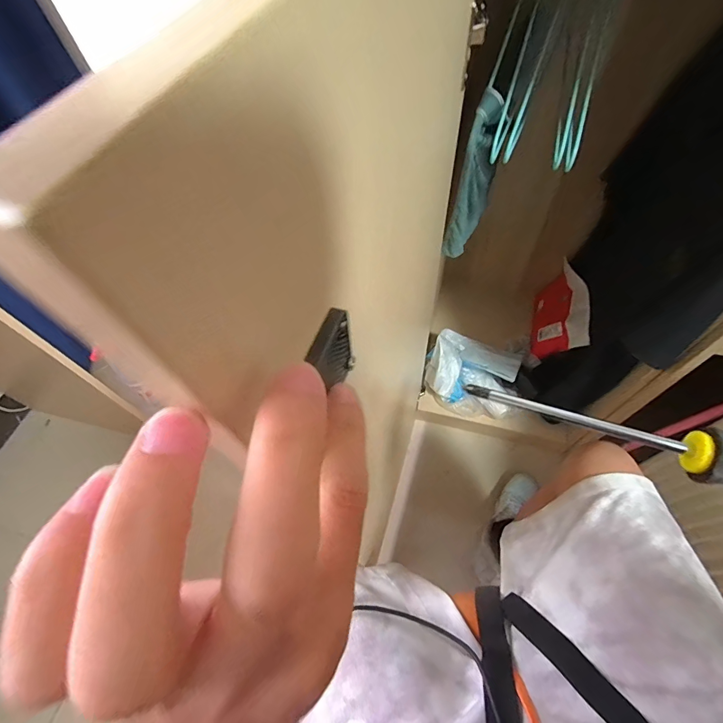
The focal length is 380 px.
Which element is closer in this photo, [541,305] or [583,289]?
[583,289]

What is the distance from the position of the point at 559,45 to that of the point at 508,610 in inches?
34.47

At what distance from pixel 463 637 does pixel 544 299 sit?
970 mm

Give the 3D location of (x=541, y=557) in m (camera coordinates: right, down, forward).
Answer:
(0.247, 0.270, 0.520)

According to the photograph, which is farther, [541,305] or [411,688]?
[541,305]

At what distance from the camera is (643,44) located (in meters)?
0.757

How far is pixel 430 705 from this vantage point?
0.379 meters

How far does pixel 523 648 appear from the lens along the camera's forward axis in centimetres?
42.3

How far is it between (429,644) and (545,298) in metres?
1.004

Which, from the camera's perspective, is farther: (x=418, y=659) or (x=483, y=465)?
(x=483, y=465)

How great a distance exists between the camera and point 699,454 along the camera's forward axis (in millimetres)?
157

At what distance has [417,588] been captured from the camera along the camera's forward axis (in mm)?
520

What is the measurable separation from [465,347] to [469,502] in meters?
0.419

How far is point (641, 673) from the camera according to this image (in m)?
0.367

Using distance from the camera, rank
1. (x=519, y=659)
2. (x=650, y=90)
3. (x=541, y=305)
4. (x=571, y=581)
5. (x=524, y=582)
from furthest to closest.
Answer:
(x=541, y=305) > (x=650, y=90) > (x=524, y=582) > (x=571, y=581) > (x=519, y=659)

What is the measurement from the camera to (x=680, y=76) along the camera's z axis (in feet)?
2.396

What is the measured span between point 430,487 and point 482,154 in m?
0.816

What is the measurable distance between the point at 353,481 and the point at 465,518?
1.009 m

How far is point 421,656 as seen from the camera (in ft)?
1.370

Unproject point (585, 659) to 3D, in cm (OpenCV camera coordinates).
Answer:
(23.3, 31.0, 39.3)

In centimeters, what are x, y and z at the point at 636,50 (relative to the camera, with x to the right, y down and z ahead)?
(56.6, -63.9, 77.8)

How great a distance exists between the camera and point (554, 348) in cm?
102.3

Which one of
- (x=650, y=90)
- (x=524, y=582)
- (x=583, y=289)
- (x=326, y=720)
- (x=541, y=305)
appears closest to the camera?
(x=326, y=720)
